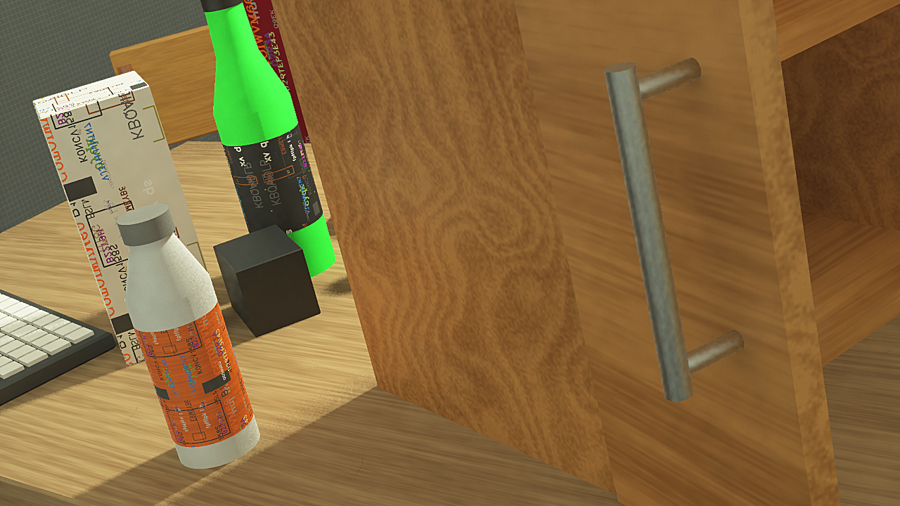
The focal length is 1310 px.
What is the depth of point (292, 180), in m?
0.996
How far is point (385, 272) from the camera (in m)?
0.751
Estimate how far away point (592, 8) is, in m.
0.501
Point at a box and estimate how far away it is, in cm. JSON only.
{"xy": [267, 280], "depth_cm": 92.8}
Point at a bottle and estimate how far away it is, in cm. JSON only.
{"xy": [185, 343], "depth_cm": 74.4}
